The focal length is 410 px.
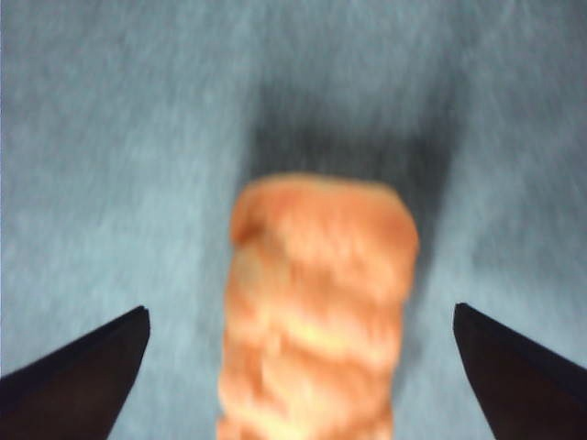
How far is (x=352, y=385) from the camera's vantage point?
11.4 cm

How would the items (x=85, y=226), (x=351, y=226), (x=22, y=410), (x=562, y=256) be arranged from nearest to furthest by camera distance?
(x=22, y=410)
(x=351, y=226)
(x=562, y=256)
(x=85, y=226)

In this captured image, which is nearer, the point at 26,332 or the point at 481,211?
the point at 481,211

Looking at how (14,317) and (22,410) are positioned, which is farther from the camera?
(14,317)

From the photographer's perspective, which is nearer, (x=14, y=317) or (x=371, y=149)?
(x=371, y=149)

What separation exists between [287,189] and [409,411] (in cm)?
10.0

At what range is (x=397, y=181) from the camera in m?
0.138

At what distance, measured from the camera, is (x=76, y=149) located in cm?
15.8

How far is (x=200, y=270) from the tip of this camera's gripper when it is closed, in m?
0.056

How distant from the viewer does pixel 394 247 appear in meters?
0.113

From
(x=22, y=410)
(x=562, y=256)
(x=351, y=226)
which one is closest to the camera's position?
(x=22, y=410)

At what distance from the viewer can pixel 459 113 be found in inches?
5.10

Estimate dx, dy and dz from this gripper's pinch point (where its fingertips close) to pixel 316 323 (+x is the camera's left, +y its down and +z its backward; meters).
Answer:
(-0.003, -0.002, 0.012)

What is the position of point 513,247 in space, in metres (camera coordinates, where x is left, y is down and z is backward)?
(-0.069, 0.010, -0.136)

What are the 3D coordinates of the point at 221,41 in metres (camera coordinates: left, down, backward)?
(0.026, -0.059, -0.139)

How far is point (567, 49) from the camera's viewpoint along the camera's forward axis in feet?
0.394

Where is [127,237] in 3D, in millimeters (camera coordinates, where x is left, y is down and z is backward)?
(68, 8, -163)

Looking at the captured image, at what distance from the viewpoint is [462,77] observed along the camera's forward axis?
0.417ft

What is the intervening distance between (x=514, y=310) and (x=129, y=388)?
12.3 cm

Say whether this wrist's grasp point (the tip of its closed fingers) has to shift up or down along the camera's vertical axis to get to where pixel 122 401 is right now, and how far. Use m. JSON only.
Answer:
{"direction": "down", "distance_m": 0.018}

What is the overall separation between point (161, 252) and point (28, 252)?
61 millimetres

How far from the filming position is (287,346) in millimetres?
114

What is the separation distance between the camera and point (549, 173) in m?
0.129

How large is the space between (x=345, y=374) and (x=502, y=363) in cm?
4.0

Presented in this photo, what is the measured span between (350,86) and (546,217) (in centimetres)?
7.5

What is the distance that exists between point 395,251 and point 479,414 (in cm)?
8.4

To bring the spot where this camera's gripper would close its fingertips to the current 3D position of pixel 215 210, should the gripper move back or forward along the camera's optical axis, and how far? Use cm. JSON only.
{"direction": "forward", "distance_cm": 3.0}
